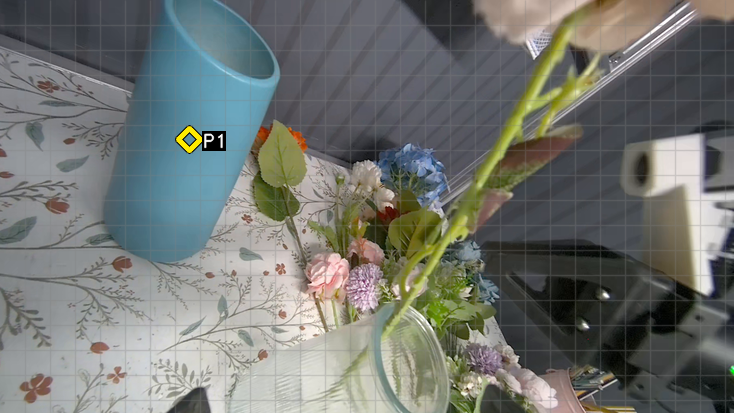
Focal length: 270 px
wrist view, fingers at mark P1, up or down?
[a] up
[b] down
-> a
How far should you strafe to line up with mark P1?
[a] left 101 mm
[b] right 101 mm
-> a
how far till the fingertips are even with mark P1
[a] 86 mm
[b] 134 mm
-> b
